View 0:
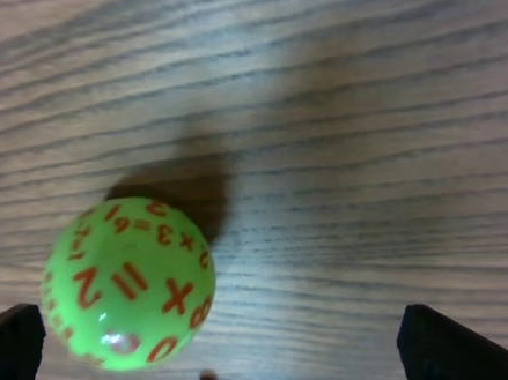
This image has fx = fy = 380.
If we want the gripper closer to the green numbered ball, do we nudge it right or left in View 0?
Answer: left
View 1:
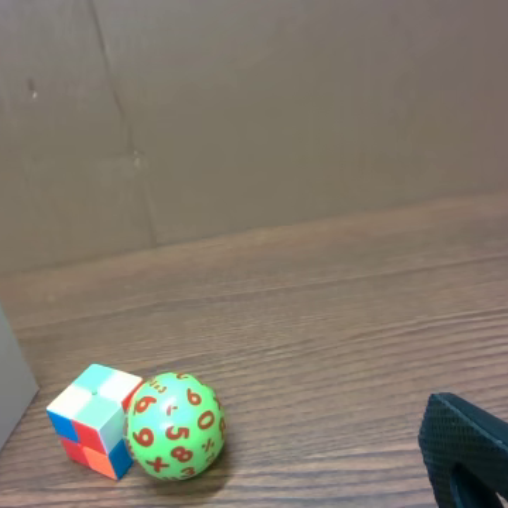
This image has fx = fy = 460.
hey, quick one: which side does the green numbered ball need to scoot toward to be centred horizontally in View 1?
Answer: right
